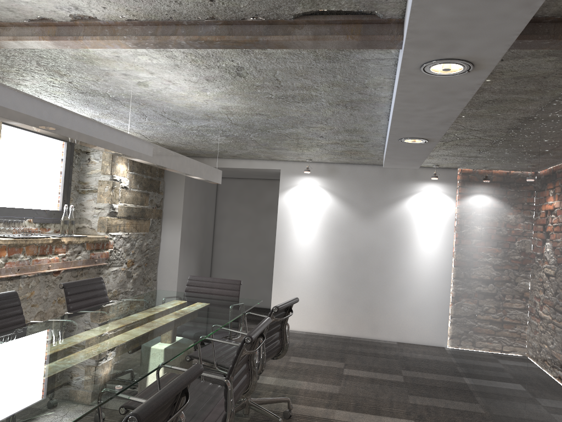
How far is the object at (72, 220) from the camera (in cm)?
469.4
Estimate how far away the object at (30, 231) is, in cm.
420.9
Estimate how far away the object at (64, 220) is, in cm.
460.3
